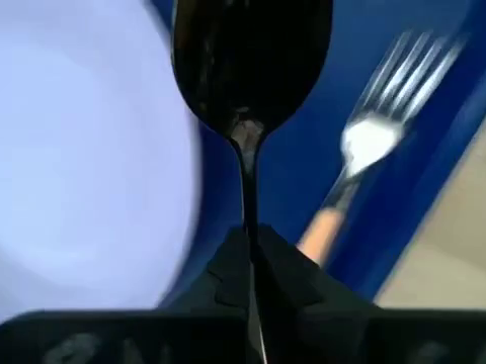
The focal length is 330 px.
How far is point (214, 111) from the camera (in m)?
0.095
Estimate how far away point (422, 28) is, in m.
0.151
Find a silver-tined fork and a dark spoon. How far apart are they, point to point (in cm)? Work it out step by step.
Silver-tined fork: pixel (417, 62), depth ≈ 15.3 cm
Dark spoon: pixel (250, 43), depth ≈ 9.0 cm
Difference across the image ≈ 8.6 cm
Depth difference = 15.3 - 9.0 = 6.3 cm
Straight-line distance = √(difference across the image² + depth difference²) = √(8.6² + 6.3²) = 10.7 cm
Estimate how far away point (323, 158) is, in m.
0.175
